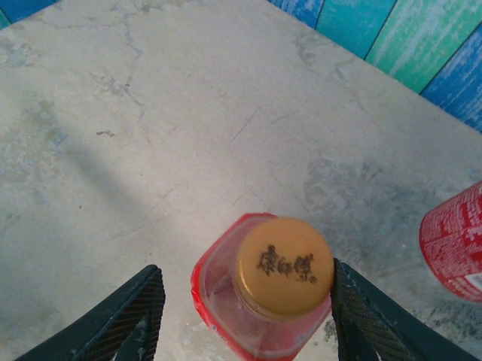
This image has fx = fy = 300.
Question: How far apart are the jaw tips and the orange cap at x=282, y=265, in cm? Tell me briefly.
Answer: About 1.6 centimeters from the orange cap at x=282, y=265.

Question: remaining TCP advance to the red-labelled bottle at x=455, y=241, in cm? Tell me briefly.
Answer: 6.9 centimeters.

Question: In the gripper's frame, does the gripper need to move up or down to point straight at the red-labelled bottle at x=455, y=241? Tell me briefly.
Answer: It's down in the gripper's frame.

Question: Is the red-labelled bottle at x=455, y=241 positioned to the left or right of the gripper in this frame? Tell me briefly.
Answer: Hmm, right.

